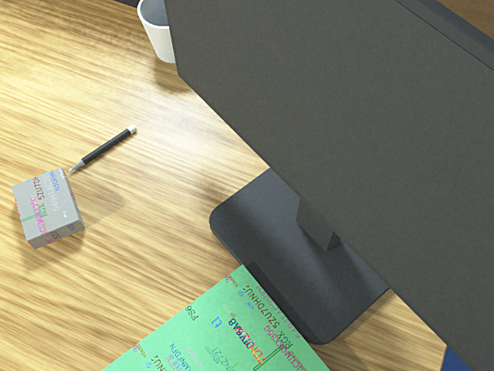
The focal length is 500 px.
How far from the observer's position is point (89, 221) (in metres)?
0.659

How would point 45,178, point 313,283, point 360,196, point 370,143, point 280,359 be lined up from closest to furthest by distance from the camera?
1. point 370,143
2. point 360,196
3. point 280,359
4. point 313,283
5. point 45,178

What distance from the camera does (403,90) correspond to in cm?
32.1

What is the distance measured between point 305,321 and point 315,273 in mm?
60

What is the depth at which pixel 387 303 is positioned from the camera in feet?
1.984

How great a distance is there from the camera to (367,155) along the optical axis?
0.400 metres

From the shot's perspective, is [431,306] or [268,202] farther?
[268,202]

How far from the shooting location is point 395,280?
1.616 ft

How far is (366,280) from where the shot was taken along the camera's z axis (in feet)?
1.994

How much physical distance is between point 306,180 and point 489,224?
0.714ft

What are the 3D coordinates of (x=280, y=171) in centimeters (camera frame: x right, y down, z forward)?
(3.8, -1.5, 56.4)

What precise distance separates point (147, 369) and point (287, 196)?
272 mm

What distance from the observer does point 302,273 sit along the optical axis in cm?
61.2

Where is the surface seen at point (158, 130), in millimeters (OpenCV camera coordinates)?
(-128, -80, 728)

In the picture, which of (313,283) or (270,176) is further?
(270,176)

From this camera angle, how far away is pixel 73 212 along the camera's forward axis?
635 mm

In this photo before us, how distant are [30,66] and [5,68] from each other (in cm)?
3.8
